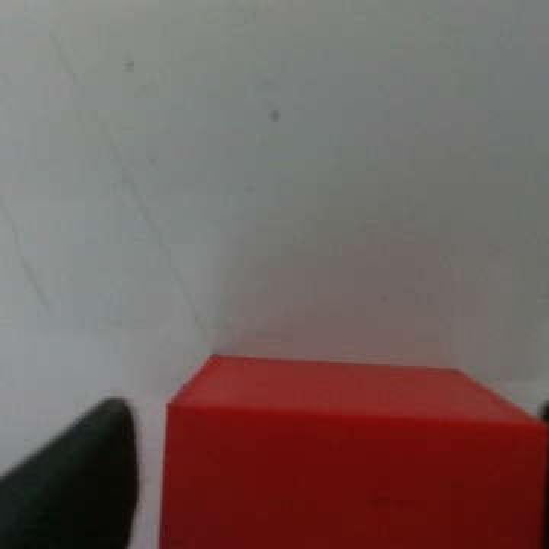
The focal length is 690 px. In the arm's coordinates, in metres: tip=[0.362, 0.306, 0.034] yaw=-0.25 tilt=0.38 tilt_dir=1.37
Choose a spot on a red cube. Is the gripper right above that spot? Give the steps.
Red cube: at (331, 456)
Going straight down, the gripper lands at: (331, 457)
Gap right in the image ≈ -0.001 m
Gap up in the image ≈ 0.007 m
Image right, in the arm's axes = (cos(yaw), sin(yaw)) = (cos(-0.25), sin(-0.25)) = (0.969, -0.247)
Image up, in the arm's axes = (-sin(yaw), cos(yaw)) = (0.247, 0.969)
Move = gap right × image right + gap up × image up = -0.001 × (0.969, -0.247) + 0.007 × (0.247, 0.969) = (0.001, 0.007) m
New position = tip + move = (0.362, 0.306) + (0.001, 0.007) = (0.363, 0.313) m
Distance to move = √(0.001² + 0.007²) = 0.007 m
Lined up (within 0.02 m)? 0.007 < 0.02, so yes
